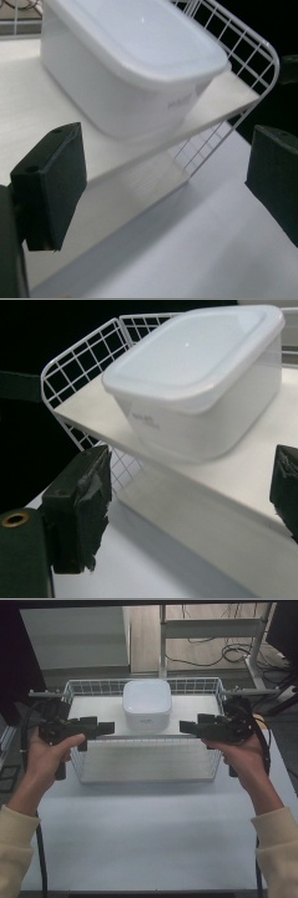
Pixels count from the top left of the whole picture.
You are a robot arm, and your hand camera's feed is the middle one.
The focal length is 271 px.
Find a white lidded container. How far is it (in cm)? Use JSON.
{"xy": [197, 375], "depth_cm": 17.1}
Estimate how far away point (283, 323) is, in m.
0.190
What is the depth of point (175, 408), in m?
0.165
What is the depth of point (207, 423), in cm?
17.5
